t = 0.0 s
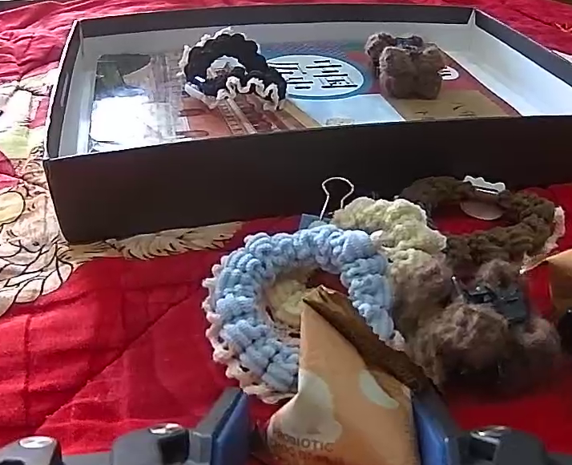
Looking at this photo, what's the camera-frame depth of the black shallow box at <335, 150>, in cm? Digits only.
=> 25.2
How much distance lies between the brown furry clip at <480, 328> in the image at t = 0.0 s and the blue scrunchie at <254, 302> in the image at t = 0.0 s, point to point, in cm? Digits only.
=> 7.2
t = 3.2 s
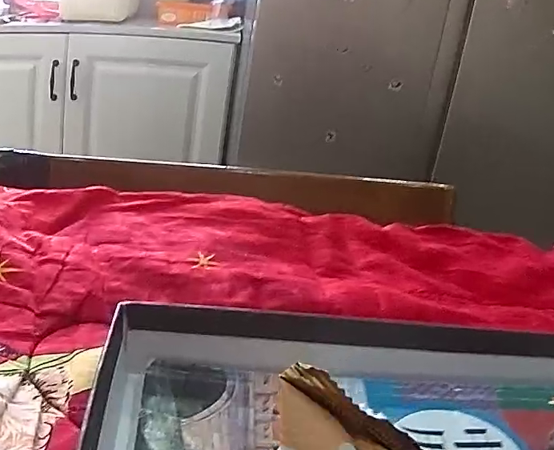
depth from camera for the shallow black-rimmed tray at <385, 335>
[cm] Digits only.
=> 28.5
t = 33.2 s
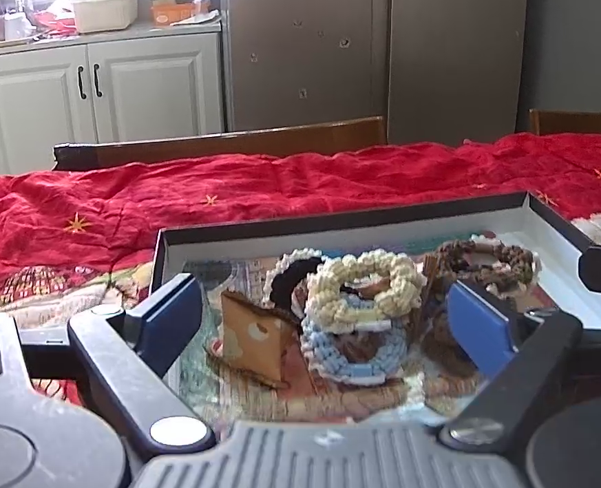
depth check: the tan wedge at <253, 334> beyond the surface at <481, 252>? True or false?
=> False.
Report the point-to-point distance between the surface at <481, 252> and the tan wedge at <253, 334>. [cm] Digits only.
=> 16.3
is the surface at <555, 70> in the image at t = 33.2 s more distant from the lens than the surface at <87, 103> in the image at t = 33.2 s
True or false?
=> False.
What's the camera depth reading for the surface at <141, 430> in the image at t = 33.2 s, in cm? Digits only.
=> 6.6
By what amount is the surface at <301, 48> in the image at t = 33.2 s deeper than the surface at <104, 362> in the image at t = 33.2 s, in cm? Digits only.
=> 122.8
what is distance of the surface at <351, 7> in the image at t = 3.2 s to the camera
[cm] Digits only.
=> 119.0
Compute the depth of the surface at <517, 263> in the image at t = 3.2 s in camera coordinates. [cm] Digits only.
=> 46.0
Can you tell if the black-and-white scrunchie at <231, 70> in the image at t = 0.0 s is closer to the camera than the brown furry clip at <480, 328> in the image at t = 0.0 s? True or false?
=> False.
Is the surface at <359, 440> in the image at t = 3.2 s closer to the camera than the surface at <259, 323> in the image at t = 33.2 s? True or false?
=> True.
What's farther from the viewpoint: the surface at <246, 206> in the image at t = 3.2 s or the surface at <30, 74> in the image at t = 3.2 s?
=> surface at <30, 74> in the image at t = 3.2 s
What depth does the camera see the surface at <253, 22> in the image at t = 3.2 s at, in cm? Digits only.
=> 122.5
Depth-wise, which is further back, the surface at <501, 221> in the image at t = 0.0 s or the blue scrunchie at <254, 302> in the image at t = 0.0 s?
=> surface at <501, 221> in the image at t = 0.0 s
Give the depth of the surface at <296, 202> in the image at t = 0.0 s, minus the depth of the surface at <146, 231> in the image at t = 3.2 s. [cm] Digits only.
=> -15.3
